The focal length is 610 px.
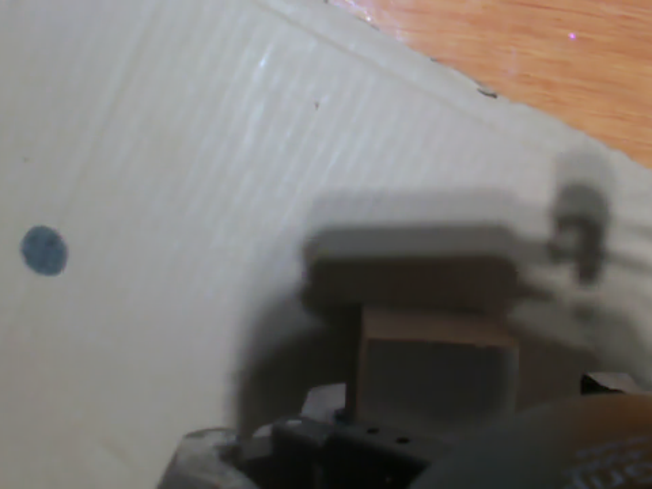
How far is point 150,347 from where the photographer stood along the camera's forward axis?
29.2cm

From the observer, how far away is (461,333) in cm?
24.7

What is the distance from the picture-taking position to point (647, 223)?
28.4 cm

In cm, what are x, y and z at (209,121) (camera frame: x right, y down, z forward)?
(-5.2, -5.5, 28.1)

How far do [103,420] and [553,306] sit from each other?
0.219 metres

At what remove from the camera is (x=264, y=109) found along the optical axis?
28.0cm

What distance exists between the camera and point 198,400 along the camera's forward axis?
0.966 feet

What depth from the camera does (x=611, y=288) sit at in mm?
287

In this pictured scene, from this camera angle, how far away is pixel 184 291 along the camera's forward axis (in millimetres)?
289

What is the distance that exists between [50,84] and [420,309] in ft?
0.636

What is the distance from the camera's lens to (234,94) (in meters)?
0.279

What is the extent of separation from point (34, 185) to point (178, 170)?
0.064 m

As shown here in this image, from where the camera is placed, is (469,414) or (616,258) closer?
(469,414)

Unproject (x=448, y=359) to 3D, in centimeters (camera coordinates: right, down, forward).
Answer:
(4.6, 4.3, 23.0)

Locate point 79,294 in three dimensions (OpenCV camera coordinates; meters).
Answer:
(-0.113, 0.023, 0.290)

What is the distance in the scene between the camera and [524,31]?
10.91 inches

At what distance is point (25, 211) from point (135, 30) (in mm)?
95

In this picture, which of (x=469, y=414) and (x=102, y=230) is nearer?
(x=469, y=414)

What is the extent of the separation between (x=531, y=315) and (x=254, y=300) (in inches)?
5.18

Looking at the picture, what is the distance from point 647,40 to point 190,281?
237 millimetres

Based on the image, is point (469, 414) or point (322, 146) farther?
point (322, 146)
